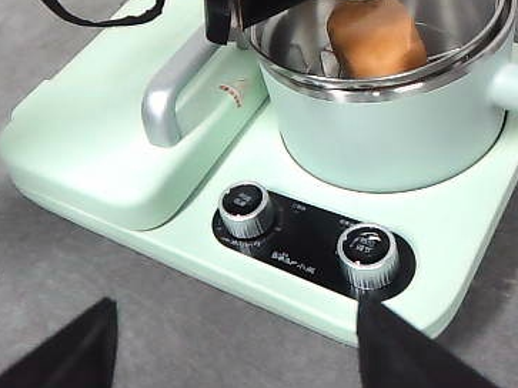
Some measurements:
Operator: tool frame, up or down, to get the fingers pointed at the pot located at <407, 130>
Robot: Down.
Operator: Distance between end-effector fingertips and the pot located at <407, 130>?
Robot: 10.3 in.
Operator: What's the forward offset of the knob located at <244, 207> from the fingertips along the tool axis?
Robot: 10.1 in.
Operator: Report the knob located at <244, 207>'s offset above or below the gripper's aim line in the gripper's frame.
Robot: Down: 3.8 in.
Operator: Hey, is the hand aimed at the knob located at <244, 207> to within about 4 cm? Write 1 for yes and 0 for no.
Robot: 0
